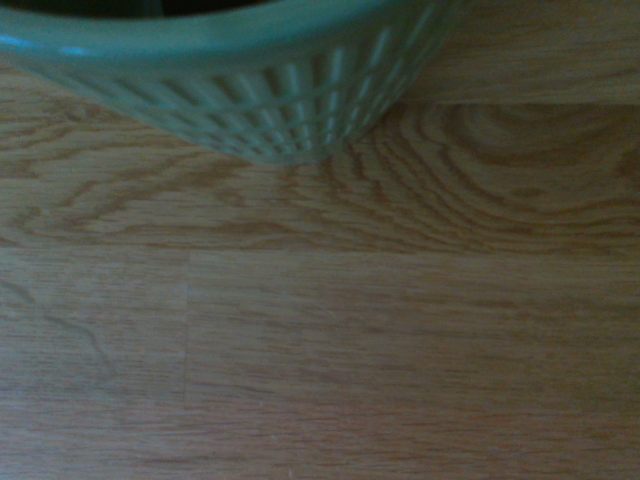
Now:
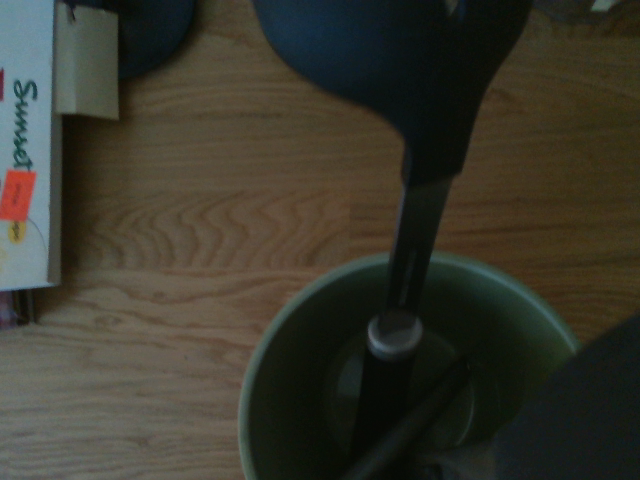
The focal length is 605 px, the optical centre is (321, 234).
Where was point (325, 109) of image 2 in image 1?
out of view
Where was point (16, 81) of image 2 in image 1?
out of view
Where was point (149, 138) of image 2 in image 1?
out of view
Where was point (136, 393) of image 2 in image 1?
out of view
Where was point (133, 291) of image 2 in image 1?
out of view
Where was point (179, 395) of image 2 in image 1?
out of view
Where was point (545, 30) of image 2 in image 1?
out of view
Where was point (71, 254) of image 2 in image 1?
out of view
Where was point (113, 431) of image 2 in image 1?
out of view
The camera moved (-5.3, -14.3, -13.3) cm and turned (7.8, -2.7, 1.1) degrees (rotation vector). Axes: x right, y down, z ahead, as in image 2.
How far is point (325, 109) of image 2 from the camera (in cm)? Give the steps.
In image 1: out of view, so can't triangulate
Estimated depth ≈ 38.9 cm
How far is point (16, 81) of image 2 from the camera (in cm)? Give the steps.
In image 1: out of view, so can't triangulate
Estimated depth ≈ 37.8 cm
